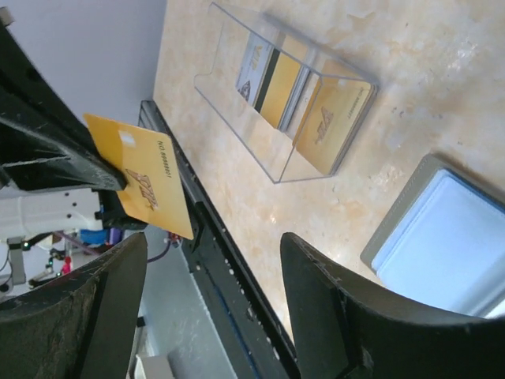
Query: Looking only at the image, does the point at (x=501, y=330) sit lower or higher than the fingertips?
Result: lower
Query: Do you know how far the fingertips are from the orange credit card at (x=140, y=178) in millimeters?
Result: 69mm
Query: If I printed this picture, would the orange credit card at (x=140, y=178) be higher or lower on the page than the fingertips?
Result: higher
